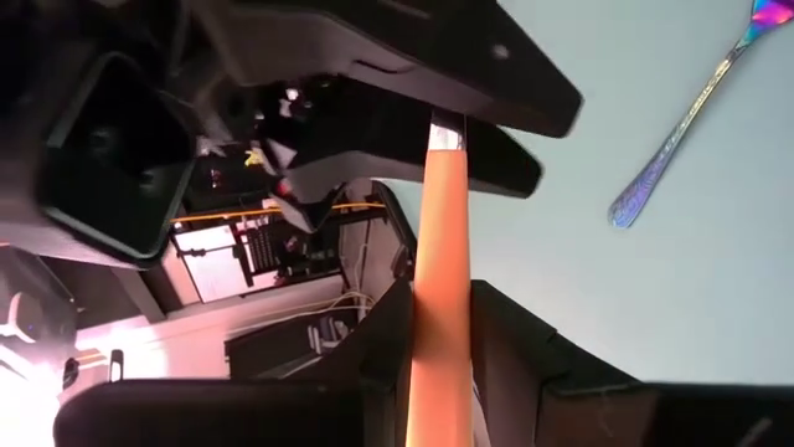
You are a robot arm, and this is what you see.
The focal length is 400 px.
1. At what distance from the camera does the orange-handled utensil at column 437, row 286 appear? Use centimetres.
9.4 cm
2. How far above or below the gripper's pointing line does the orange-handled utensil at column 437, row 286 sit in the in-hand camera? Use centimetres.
Up 1.1 cm
